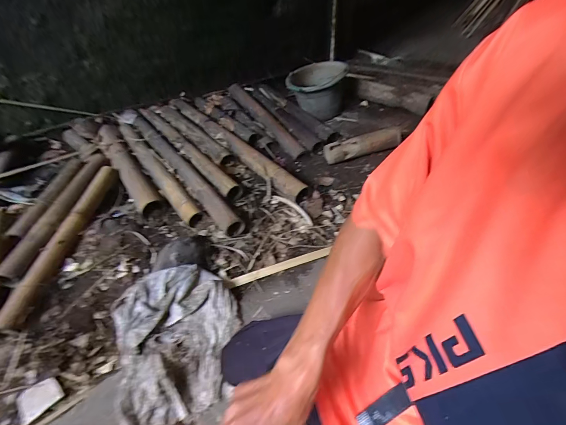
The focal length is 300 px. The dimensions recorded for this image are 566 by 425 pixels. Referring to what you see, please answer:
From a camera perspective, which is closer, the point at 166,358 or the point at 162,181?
the point at 166,358

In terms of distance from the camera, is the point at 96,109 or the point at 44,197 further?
the point at 96,109

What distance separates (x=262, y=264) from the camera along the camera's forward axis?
33.89 inches

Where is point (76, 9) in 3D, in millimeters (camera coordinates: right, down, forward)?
(-711, -700, 1033)

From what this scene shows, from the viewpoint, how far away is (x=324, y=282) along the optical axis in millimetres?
346

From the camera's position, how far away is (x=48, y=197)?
3.149 ft

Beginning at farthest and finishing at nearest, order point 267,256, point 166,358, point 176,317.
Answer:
point 267,256 > point 176,317 > point 166,358

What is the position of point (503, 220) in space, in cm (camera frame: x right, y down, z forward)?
(14.0, 0.5, 19.0)

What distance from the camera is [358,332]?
0.44 m

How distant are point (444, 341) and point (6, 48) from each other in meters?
1.48

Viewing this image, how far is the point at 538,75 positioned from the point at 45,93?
1528 millimetres

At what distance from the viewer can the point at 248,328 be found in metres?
0.61

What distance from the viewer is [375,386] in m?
0.39

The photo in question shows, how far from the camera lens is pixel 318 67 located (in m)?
1.47

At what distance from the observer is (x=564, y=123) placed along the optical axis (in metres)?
0.16

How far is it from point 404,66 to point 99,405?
6.842 ft

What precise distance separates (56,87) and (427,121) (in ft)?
4.72

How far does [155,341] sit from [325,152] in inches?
35.28

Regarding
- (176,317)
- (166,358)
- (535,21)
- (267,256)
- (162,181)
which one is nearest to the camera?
(535,21)

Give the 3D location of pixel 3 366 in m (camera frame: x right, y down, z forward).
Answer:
(-0.663, 0.364, 0.711)

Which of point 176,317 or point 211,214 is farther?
point 211,214

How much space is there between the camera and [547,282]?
0.17 meters

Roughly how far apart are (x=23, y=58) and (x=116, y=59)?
0.30m
